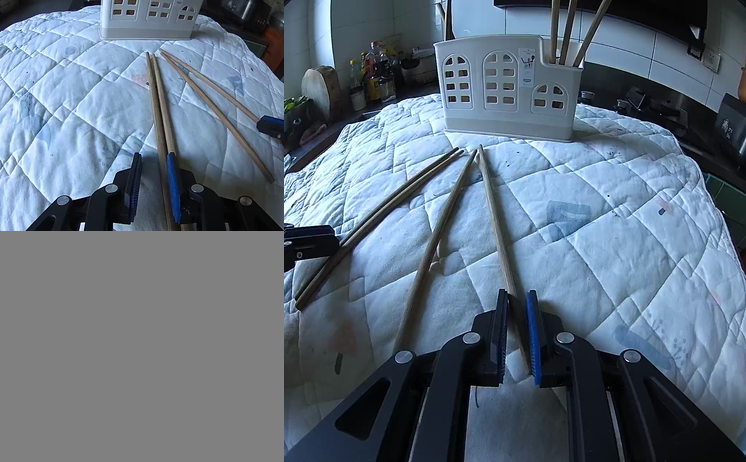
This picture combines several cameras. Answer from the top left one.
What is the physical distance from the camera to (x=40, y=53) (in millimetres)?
218

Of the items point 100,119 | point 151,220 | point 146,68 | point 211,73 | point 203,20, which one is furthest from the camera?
point 203,20

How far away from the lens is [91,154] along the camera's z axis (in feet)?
0.422

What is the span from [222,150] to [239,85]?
0.476 feet

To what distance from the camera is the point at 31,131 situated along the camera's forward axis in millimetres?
132

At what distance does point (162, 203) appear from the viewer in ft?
0.362

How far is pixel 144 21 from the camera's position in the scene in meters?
0.249

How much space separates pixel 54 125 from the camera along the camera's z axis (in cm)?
14.0

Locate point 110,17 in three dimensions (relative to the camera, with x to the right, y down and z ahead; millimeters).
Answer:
(-56, -164, 230)

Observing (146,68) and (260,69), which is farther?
(260,69)

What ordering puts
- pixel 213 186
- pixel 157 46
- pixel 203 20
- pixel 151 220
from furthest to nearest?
pixel 203 20, pixel 157 46, pixel 213 186, pixel 151 220

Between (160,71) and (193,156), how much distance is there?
0.127 meters

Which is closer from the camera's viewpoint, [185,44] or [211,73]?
[211,73]

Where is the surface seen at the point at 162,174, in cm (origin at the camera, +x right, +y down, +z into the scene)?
(1.6, 4.8, 12.4)

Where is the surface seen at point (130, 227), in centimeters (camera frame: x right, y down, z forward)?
(-1.0, 8.1, 9.6)

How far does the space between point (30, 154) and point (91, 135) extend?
0.209 feet

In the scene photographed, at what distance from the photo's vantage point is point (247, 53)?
1.146 ft

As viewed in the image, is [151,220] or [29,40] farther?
[29,40]

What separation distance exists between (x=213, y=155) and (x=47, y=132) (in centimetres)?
16.2

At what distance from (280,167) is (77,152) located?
0.236 metres

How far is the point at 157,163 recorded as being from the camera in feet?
0.435

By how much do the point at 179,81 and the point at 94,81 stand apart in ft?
0.362

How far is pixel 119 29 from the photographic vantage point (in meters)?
0.251
